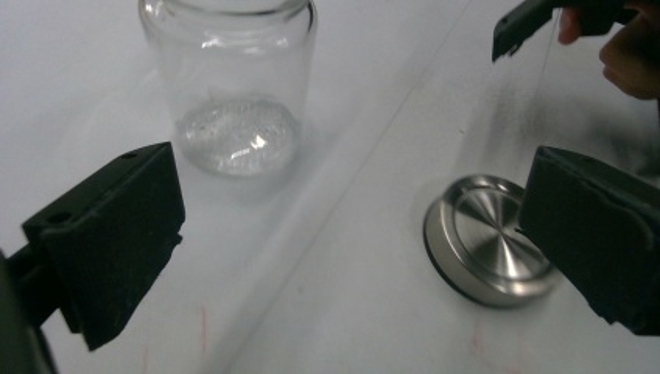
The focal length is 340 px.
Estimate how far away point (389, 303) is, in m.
0.16
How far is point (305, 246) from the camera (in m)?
0.17
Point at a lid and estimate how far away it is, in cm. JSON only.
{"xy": [484, 237], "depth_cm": 17.4}
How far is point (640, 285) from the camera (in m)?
0.06
